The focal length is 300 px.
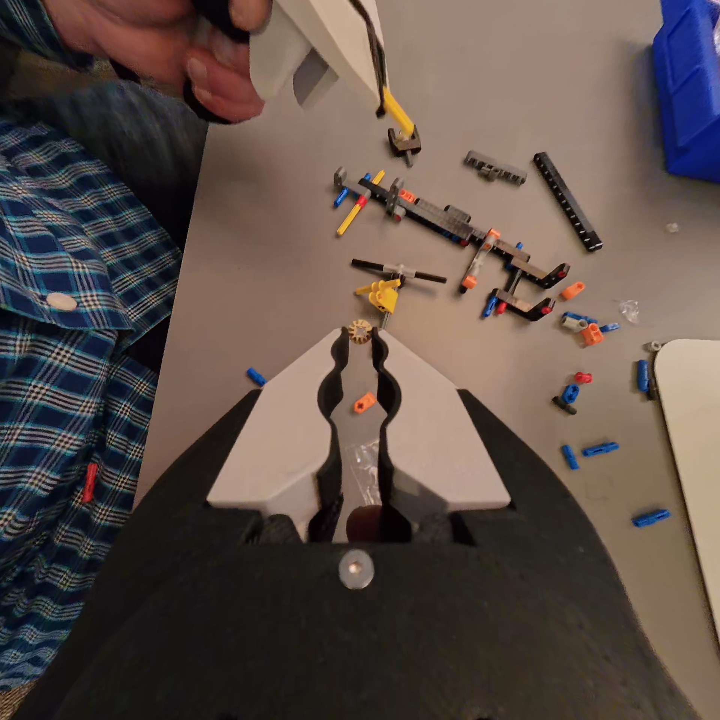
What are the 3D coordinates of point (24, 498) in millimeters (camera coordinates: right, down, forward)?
(-168, 69, 151)

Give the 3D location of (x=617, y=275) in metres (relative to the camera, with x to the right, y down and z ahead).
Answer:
(0.212, -0.069, 0.249)

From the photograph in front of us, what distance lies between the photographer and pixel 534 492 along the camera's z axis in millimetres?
65

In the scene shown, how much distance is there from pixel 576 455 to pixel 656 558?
7.5 centimetres

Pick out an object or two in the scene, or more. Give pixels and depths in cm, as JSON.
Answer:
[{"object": "long black assembly", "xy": [440, 218], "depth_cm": 24.2}, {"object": "small tan gear", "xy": [359, 330], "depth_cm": 15.3}, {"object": "yellow axle", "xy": [398, 113], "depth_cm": 13.2}, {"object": "long black beam", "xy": [567, 202], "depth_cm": 25.6}, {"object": "black axle", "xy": [429, 278], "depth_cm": 22.3}]

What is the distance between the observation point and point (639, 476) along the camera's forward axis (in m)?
0.207

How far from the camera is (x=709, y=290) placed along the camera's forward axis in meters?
0.252

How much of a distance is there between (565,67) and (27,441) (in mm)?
532

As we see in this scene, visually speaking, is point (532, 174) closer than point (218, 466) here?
No

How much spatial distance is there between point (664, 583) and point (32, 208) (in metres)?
0.436

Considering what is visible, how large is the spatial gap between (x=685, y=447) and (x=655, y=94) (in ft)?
1.166

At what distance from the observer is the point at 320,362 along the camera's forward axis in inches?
4.20

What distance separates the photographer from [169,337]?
8.21 inches

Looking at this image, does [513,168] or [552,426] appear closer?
[552,426]

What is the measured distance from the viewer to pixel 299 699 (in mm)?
37

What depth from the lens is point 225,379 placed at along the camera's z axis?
0.669 feet

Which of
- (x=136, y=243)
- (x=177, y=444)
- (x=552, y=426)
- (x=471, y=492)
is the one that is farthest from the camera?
(x=136, y=243)

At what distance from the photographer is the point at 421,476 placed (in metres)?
0.069
